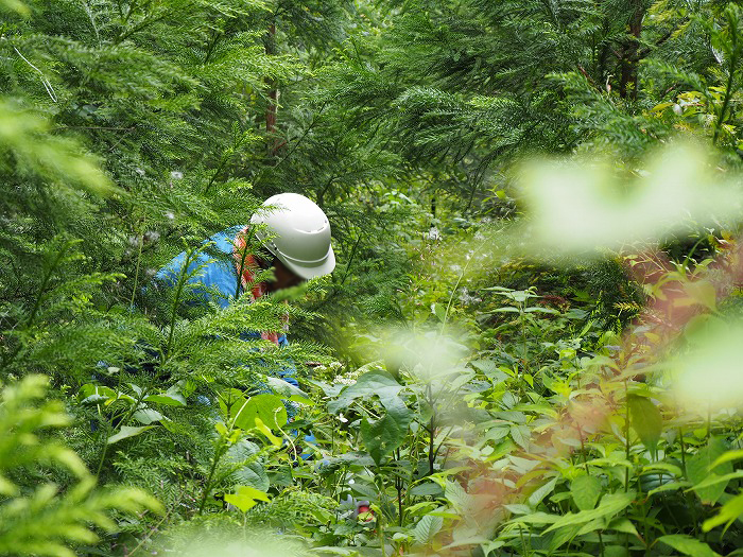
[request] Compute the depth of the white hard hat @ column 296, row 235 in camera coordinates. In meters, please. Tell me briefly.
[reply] I'd estimate 3.40m.
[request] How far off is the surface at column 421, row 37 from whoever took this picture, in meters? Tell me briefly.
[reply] Depth: 3.74m.
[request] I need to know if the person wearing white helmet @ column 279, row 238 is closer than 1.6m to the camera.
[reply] no
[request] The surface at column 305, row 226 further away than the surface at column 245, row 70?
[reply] yes
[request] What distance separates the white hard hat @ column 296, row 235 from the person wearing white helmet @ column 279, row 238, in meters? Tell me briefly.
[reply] Straight line: 0.06m.
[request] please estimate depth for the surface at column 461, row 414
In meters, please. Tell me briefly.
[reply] 2.23m.
